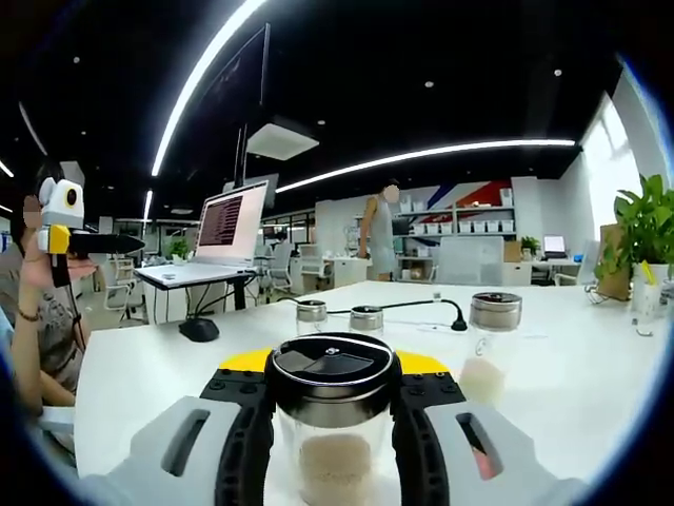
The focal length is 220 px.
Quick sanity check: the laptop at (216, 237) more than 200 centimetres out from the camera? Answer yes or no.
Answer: no
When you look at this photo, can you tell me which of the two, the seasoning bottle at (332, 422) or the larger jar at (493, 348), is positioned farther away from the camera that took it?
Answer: the larger jar
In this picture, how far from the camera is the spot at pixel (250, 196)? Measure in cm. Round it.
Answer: about 61 centimetres
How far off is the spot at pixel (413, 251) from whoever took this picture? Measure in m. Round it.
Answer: about 5.22 metres
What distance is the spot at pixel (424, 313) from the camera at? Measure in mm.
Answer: about 537 millimetres
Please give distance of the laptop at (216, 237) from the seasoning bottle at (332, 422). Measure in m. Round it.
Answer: about 0.70 metres
